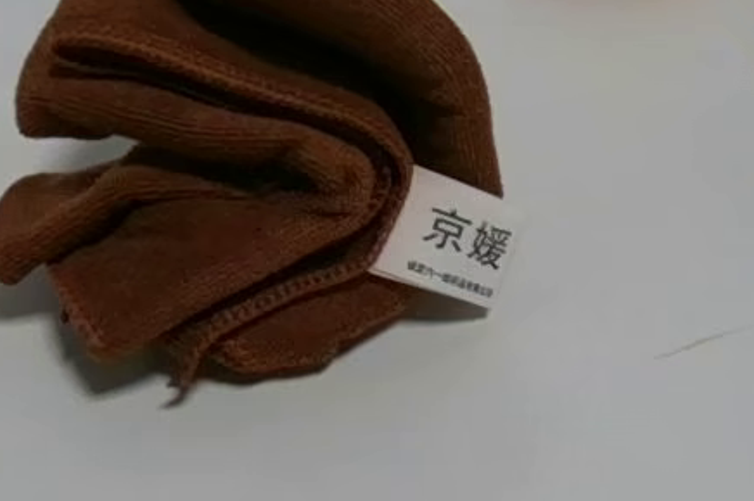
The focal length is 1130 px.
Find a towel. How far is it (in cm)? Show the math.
Location: (246, 121)
Edges: (56, 11), (381, 249)
Size in pixels = √((381 - 56)² + (249 - 11)²) = 403 px
Actual size ≈ 9.0 cm
Depth = focal length · actual size / size in pixels = 1130 · 9.0 / 403 = 25.2 cm
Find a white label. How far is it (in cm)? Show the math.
Location: (450, 239)
Edges: (430, 292), (470, 186)
Size in pixels = √((470 - 430)² + (292 - 186)²) = 113 px
Actual size ≈ 2.7 cm
Depth = focal length · actual size / size in pixels = 1130 · 2.7 / 113 = 27.0 cm
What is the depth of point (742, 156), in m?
0.33
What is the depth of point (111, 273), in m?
0.25
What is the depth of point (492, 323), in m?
0.28
